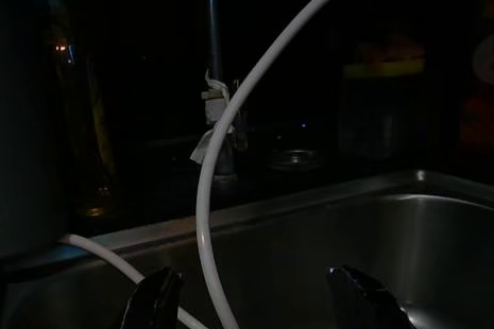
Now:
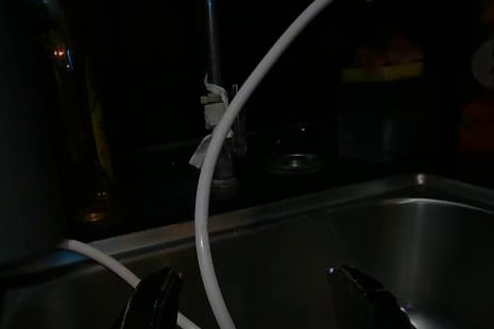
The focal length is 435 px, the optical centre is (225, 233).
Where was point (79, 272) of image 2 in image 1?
[80, 266]
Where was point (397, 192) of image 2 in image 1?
[397, 188]
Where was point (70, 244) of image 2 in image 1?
[71, 239]
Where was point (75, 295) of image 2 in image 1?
[77, 290]
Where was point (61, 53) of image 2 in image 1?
[62, 48]
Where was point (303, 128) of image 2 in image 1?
[303, 125]
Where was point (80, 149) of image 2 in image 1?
[81, 144]
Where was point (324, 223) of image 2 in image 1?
[324, 219]
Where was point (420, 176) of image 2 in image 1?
[420, 173]
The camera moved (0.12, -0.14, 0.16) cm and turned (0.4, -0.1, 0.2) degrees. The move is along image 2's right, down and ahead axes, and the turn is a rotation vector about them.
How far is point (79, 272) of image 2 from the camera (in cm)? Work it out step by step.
Same point in image 1: (80, 266)
Lens distortion: small
Corrected for the turn = (80, 266) rotated by (-0.4, 0.1, -0.2) degrees = (81, 270)
Disparity in x = 81 - 79 = 2 px, too small to triangulate
Depth by eye ≈ 40.8 cm
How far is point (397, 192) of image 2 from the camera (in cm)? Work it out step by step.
Same point in image 1: (397, 188)
Lens distortion: small
Corrected for the turn = (397, 188) rotated by (-0.4, 0.1, -0.2) degrees = (398, 190)
Disparity in y = 190 - 192 = -2 px, too small to triangulate
Depth by eye ≈ 53.0 cm
